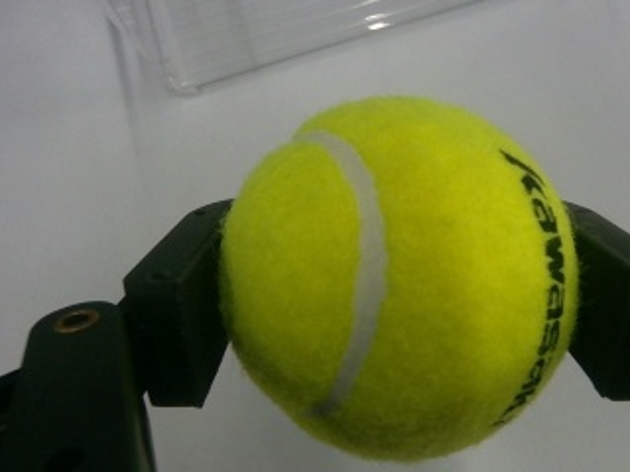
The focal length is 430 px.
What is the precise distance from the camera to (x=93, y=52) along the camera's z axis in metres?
0.247

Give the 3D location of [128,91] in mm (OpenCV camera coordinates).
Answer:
(-99, -78, 239)

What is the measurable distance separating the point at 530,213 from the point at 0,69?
29.2 cm

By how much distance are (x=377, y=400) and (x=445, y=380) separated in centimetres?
1.1

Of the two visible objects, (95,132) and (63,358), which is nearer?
(63,358)

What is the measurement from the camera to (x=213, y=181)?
8.71 inches

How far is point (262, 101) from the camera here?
0.228 metres

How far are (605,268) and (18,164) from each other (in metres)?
0.268

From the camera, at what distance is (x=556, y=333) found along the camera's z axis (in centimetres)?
6.8

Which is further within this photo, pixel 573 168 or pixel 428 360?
pixel 573 168

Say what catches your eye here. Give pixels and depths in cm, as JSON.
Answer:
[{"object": "ball", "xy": [402, 274], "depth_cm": 6.3}]

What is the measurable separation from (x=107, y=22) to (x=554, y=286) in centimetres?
27.2

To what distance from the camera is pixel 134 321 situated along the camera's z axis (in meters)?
0.075

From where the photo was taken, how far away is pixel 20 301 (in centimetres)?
22.1

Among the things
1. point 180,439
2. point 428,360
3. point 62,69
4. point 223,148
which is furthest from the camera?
point 62,69

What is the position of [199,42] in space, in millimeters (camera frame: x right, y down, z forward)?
(-61, -105, 237)

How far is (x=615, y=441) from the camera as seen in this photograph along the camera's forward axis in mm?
173

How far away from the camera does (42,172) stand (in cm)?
23.5
